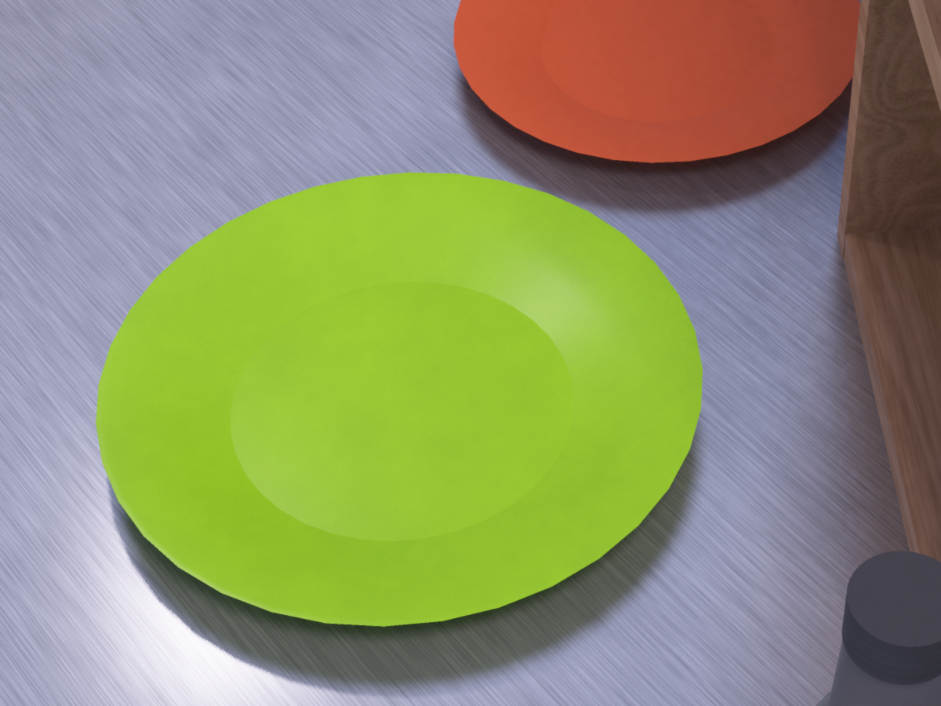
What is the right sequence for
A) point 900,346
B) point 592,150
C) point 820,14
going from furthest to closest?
point 820,14
point 592,150
point 900,346

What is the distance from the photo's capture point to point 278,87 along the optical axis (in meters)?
1.038

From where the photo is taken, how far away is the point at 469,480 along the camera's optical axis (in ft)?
2.793

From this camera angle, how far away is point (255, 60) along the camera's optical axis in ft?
3.458

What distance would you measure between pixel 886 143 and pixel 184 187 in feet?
1.098

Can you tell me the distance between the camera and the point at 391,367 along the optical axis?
897 mm

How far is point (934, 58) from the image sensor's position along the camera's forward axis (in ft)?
2.344

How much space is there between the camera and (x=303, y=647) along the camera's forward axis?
2.638 feet

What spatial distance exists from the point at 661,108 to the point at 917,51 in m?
0.182

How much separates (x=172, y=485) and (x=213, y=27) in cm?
32.1

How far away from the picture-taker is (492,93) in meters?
1.001

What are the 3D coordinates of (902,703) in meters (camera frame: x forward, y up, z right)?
(0.532, -0.091, 0.112)

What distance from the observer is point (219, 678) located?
79.6 cm

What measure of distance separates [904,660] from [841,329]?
39.9 cm

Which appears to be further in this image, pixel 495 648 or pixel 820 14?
pixel 820 14

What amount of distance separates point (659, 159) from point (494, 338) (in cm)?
12.6

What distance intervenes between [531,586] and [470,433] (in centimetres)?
9.8

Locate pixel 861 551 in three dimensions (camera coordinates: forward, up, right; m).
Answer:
(0.820, -0.079, 0.156)

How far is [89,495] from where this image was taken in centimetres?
86.3

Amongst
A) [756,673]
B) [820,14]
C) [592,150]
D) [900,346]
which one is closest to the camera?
[756,673]

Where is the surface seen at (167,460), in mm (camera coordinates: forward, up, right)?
(856, -45, -126)

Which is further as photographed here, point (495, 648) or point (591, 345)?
point (591, 345)
